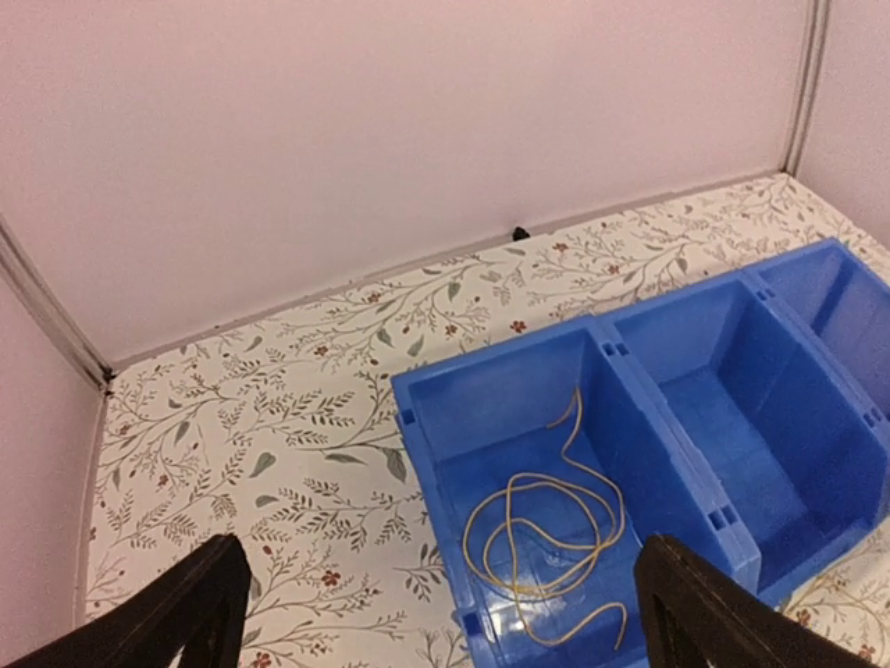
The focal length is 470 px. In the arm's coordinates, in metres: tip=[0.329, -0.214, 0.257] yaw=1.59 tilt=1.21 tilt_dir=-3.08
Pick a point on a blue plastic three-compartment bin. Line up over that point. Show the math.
Blue plastic three-compartment bin: pixel (737, 388)
Spot straight below the gripper: (475, 638)
Error right in the image ≈ 0.247 m
Error up in the image ≈ 0.191 m
Image right, in the arm's axes = (cos(yaw), sin(yaw)) = (cos(1.59), sin(1.59)) = (-0.019, 1.000)
Image up, in the arm's axes = (-sin(yaw), cos(yaw)) = (-1.000, -0.019)
Move = error right × image right + error up × image up = 0.247 × (-0.019, 1.000) + 0.191 × (-1.000, -0.019) = (-0.196, 0.243) m
Target = tip + move = (0.329, -0.214) + (-0.196, 0.243) = (0.133, 0.029) m
Length of the move = √((-0.196)² + 0.243²) = 0.312 m
Lined up already (within 0.02 m)? 0.312 ≥ 0.02, so no
